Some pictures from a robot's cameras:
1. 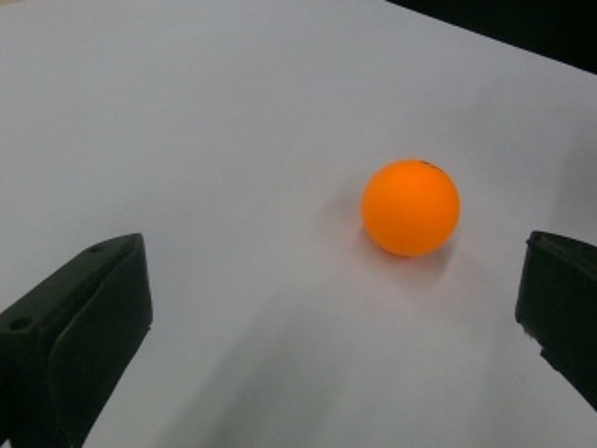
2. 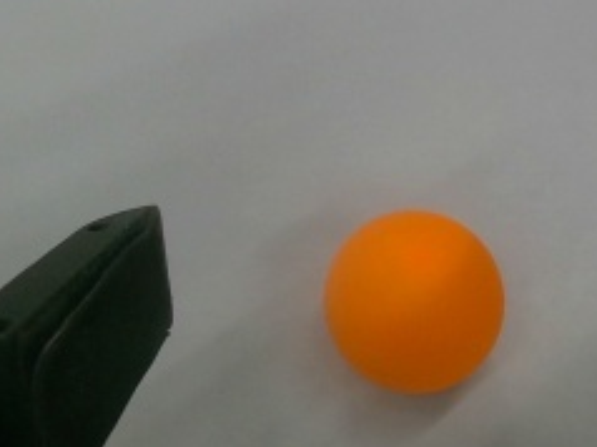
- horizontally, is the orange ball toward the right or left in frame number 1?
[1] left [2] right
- [2]
